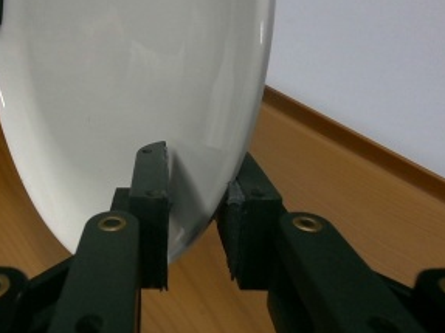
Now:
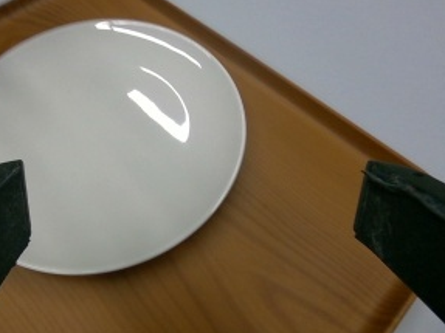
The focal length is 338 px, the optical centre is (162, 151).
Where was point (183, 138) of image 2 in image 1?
hidden
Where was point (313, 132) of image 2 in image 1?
[357, 169]
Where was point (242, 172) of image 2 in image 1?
hidden
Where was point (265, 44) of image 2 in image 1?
[295, 77]
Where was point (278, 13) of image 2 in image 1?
[304, 42]
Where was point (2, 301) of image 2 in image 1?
out of view
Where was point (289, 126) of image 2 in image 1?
[329, 164]
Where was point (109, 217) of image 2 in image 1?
hidden
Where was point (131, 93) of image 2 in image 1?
hidden
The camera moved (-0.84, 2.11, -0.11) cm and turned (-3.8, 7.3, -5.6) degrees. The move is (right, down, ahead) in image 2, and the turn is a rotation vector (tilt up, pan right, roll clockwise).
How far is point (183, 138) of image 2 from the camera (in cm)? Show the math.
Match in image 1: hidden, so can't triangulate
Estimated depth: about 23.4 cm
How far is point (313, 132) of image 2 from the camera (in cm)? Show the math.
Match in image 1: (357, 169)
Lens distortion: small
With the camera's turn undone = (357, 169) rotated by (3.8, -7.3, 5.6) degrees = (301, 162)
Shift in y = 162 - 132 = 30 px
Pixels from centre = 162 - 151 = 11 px
Depth = (focal length * move down - pixels from centre * move ahead) / shift = (338 * 2.11 - 11 * (-0.11)) / 30 = (713.18 - (-1.21)) / 30 = 714.39 / 30 = 23.8 cm
